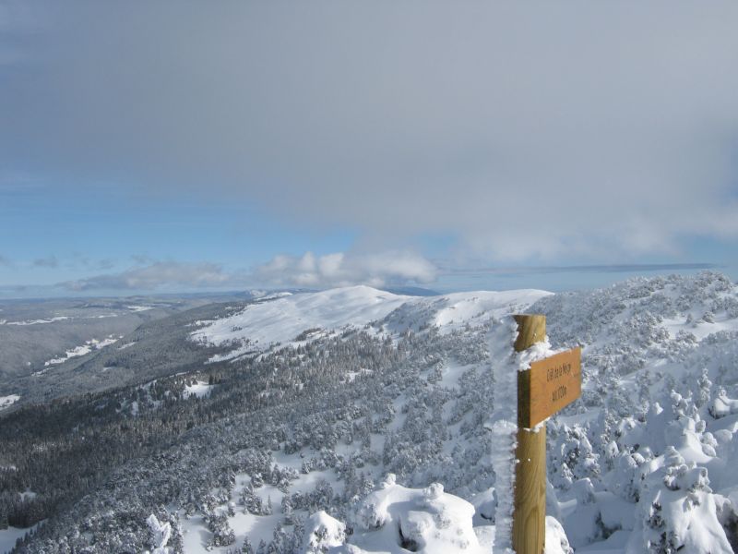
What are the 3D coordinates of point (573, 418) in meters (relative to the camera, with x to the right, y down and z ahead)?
(15.05, 10.43, 29.72)

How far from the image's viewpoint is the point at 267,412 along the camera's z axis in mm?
78250

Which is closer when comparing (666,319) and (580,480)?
(580,480)

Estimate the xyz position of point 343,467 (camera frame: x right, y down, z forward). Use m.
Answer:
(-2.85, 21.38, 45.28)

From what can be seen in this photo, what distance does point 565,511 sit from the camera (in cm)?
1281

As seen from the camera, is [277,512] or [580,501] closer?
[580,501]

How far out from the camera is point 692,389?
886 inches

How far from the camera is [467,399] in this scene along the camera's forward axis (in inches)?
1827

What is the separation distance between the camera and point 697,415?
553 inches

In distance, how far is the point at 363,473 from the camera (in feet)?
139

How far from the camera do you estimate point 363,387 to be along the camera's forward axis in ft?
233

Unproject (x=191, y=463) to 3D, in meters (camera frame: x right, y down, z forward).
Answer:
(-25.95, 27.16, 58.97)

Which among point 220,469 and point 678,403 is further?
point 220,469

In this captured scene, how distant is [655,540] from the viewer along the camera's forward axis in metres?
7.14

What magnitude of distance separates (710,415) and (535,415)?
16666 millimetres

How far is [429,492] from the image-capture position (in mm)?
10227

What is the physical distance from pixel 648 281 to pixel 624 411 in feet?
150

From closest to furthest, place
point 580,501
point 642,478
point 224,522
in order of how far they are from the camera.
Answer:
point 642,478
point 580,501
point 224,522

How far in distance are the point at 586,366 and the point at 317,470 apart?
31.9 m

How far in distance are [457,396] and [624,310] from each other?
84.2 ft

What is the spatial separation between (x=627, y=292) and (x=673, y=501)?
63208mm

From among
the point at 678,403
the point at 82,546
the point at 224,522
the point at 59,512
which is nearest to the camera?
the point at 678,403

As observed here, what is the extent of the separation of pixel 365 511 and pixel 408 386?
5362 cm
